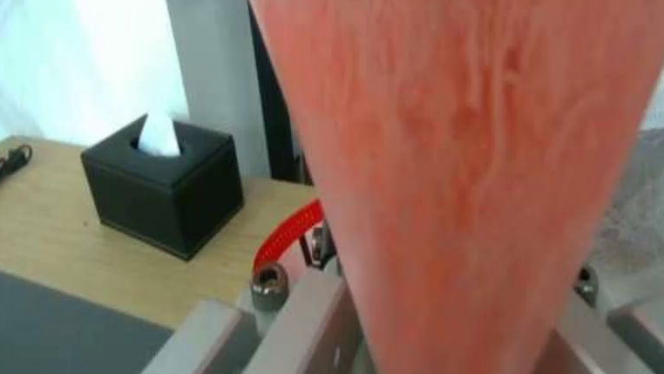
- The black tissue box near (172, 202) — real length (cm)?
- 23 centimeters, roughly.
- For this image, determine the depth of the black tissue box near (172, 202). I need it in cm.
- Maybe 55 centimeters.
